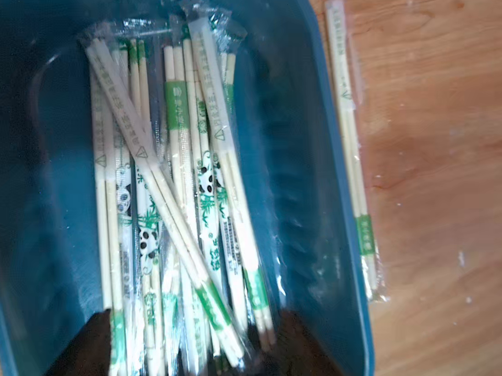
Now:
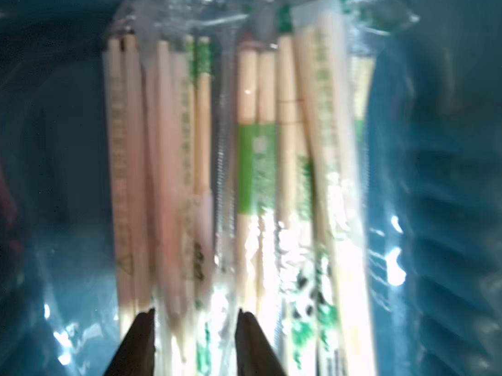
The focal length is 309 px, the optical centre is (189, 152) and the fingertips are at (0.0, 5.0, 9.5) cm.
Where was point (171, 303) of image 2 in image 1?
[131, 176]
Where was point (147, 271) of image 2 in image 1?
[114, 162]
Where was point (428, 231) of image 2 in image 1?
[272, 145]
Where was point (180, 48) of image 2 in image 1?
[129, 45]
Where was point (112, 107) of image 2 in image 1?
[94, 74]
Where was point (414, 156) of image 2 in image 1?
[261, 103]
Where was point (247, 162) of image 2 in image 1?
[171, 101]
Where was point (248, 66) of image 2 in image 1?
[168, 54]
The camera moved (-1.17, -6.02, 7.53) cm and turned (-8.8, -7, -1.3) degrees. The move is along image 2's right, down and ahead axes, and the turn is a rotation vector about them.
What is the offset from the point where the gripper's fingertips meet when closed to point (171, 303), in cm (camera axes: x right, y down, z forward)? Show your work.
In image 1: (131, 176)
Lens distortion: small
With the camera's turn undone = (131, 176) rotated by (8.8, 7, 1.3) degrees = (169, 128)
Parallax in y = 128 − 303 = -175 px
Pixels from centre = 128 − 152 = -24 px
Depth = (focal length × move down − pixels from centre × move ahead) ÷ parallax = (309 × (-6.02) − (-24) × 7.53) ÷ (-175) = (-1860.18 − (-180.72)) ÷ (-175) = -1679.46 ÷ (-175) = 9.6 cm
Right of the camera ≈ -0.6 cm
Down from the camera ≈ 4.4 cm
Offset = (right, down, depth) − fingertips = (-0.6, 4.4, 9.6) − (0.0, 5.0, 9.5) = (-0.6, -0.6, 0.1) cm
Between the fingers? yes
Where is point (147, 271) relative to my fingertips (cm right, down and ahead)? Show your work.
In image 1: (114, 162)
Lens distortion: small
With the camera's turn undone = (114, 162) rotated by (8.8, 7, 1.3) degrees = (153, 113)
Parallax in y = 113 − 271 = -158 px
Pixels from centre = 113 − 152 = -39 px
Depth = (focal length × move down − pixels from centre × move ahead) ÷ parallax = (309 × (-6.02) − (-39) × 7.53) ÷ (-158) = (-1860.18 − (-293.67)) ÷ (-158) = -1566.51 ÷ (-158) = 9.9 cm
Right of the camera ≈ -1.4 cm
Down from the camera ≈ 3.6 cm
Offset = (right, down, depth) − fingertips = (-1.4, 3.6, 9.9) − (0.0, 5.0, 9.5) = (-1.4, -1.4, 0.4) cm
Between the fingers? maybe
